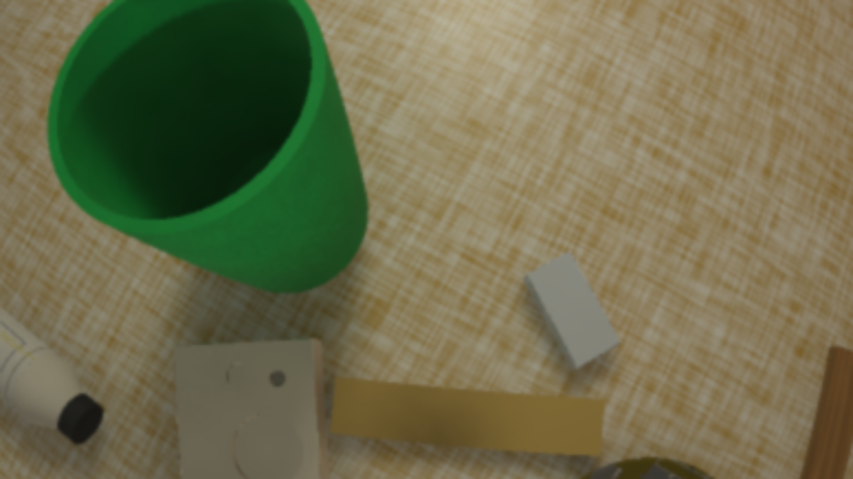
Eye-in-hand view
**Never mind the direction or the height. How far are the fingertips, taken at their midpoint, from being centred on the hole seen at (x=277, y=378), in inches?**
3.1in

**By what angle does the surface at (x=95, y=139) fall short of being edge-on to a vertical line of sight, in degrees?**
1 degree

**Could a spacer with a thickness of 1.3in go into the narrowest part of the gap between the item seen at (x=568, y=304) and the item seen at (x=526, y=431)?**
nope

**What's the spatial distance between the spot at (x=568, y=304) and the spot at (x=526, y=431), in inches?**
2.9in

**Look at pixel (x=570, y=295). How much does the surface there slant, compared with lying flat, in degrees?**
0 degrees

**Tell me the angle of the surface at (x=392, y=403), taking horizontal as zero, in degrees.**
0 degrees

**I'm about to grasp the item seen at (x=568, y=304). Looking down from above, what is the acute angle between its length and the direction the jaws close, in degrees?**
65 degrees

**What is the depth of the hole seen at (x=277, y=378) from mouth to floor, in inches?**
0.3in

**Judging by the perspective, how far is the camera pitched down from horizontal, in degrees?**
76 degrees

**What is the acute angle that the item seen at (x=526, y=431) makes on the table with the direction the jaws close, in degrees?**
8 degrees

